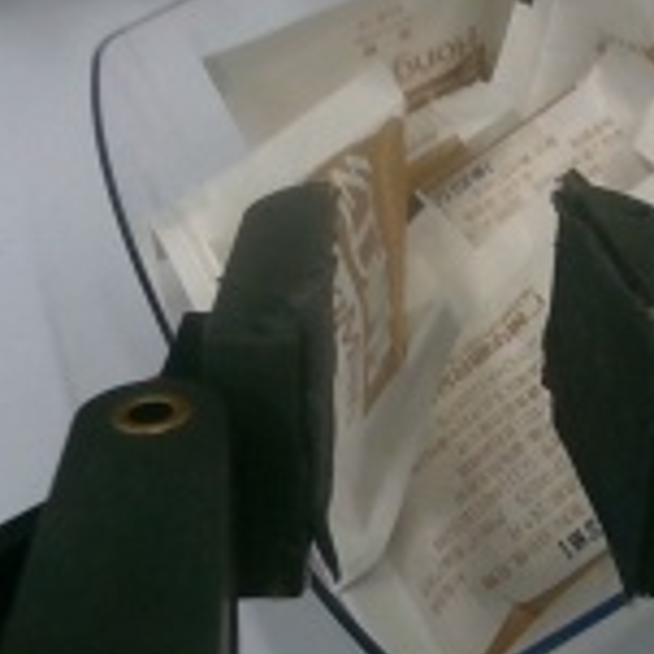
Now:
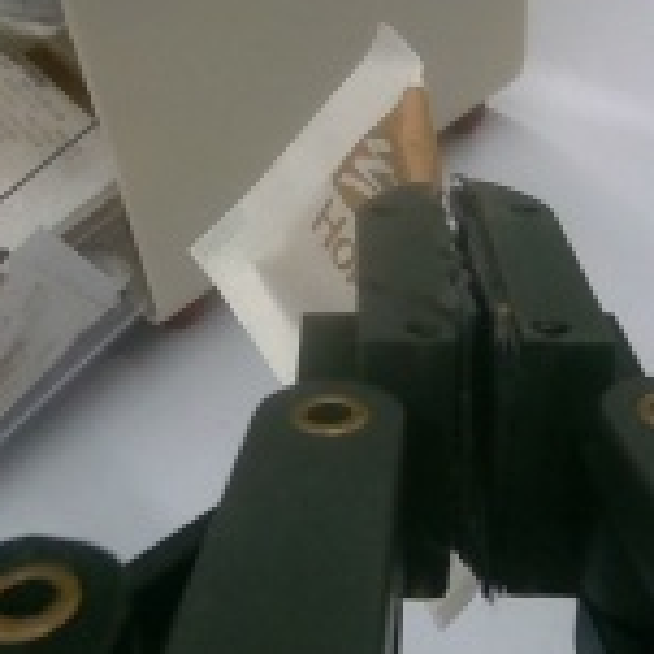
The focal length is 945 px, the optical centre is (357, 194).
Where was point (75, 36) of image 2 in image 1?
out of view
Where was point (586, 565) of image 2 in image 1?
on the gripper
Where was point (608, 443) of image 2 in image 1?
on the gripper
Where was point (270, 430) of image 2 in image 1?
on the gripper
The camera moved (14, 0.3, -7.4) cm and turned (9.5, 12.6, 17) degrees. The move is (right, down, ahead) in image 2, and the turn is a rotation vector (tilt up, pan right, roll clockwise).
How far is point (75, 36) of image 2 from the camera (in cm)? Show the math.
Same point in image 1: out of view, so can't triangulate
Depth: about 19.3 cm
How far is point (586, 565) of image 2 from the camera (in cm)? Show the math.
Same point in image 1: it moves with the camera, so can't triangulate
Depth: about 7.8 cm
